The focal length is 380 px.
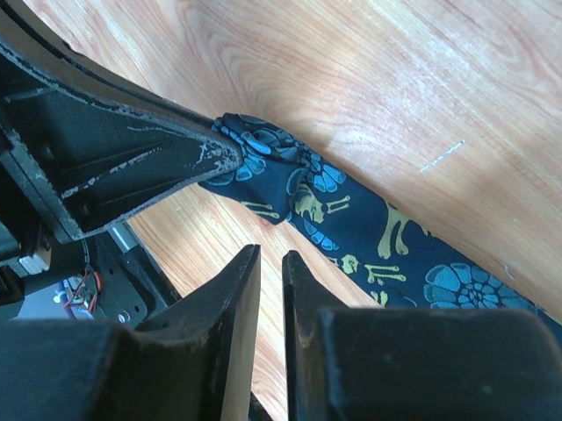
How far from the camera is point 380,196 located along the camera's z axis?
179mm

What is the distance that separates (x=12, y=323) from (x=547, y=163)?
0.164 meters

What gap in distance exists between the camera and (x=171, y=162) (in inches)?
6.75

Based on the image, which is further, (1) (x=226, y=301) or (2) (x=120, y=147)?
(2) (x=120, y=147)

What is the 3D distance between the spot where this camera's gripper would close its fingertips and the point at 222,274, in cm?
4.1

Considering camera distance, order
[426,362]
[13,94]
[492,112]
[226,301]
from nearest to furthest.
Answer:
[426,362]
[226,301]
[13,94]
[492,112]

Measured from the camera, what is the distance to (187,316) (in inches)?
3.12

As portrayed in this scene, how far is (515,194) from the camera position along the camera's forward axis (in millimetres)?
146

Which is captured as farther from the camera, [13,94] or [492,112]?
[492,112]

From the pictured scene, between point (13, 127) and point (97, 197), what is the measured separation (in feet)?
0.158

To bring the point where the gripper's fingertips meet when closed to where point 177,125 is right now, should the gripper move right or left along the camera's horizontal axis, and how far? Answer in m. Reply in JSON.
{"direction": "left", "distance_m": 0.039}

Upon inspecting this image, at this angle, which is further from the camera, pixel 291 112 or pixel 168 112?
pixel 291 112

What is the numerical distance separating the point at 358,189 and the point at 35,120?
0.134 m

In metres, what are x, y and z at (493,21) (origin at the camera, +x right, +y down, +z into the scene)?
(0.078, -0.069, 0.135)

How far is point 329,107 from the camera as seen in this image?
181 mm

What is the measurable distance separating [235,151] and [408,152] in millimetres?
79

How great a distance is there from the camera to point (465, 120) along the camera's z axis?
5.87 inches

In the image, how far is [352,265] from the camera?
0.610 feet

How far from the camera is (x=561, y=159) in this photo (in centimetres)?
13.5

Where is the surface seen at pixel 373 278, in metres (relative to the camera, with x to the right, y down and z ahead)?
(0.044, 0.032, 0.180)

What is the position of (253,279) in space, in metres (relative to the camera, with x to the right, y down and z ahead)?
(-0.009, 0.023, 0.127)

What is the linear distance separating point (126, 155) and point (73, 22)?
18.7cm

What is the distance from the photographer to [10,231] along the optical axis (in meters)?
0.131

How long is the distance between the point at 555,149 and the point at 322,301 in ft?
0.363

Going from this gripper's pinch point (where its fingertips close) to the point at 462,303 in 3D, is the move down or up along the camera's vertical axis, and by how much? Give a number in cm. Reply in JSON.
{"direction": "down", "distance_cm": 2.2}

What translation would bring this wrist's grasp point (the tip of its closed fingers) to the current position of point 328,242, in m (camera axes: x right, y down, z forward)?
(0.029, -0.001, 0.042)

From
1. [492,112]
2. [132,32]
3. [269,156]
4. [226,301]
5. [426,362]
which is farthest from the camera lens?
[132,32]
